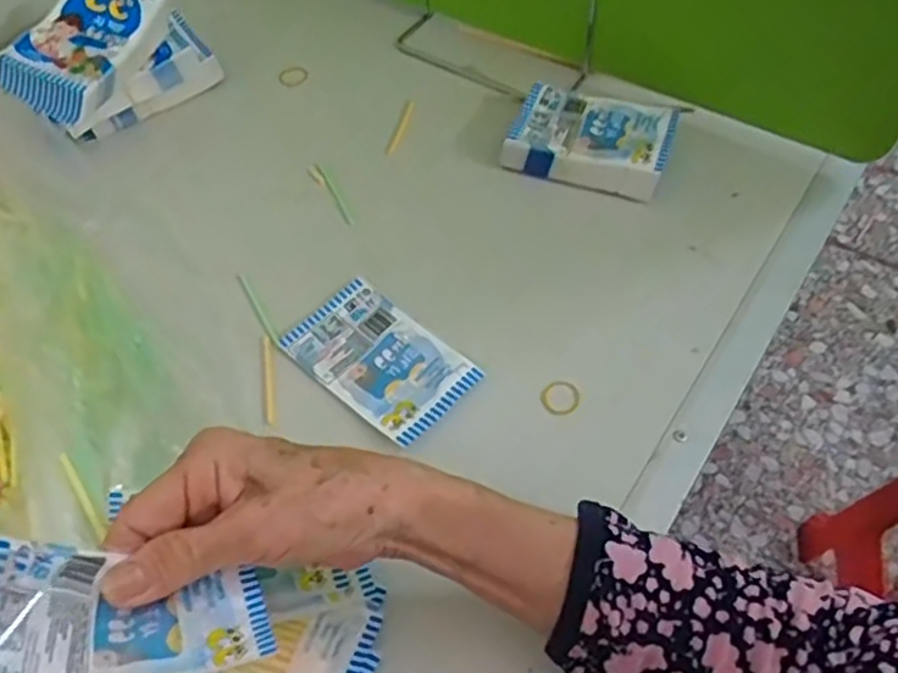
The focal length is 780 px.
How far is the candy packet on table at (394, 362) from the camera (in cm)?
45.8
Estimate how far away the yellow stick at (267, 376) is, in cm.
45.5
